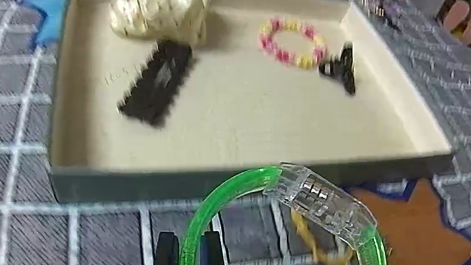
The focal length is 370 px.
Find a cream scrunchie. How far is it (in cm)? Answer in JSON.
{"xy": [163, 10], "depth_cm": 24.7}
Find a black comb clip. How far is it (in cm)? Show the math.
Location: (157, 84)
Endpoints: (140, 72), (178, 93)
Size in pixels = √((178 - 140)² + (93 - 72)²) = 43 px
Physical size ≈ 3.1 cm
Distance from the camera = focal length · physical size / size in pixels = 370 · 3.1 / 43 = 26.7 cm
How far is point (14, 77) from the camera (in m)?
0.246
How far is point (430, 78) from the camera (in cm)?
35.3
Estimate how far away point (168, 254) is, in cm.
10.7
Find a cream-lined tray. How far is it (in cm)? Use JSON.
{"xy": [246, 123], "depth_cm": 25.0}
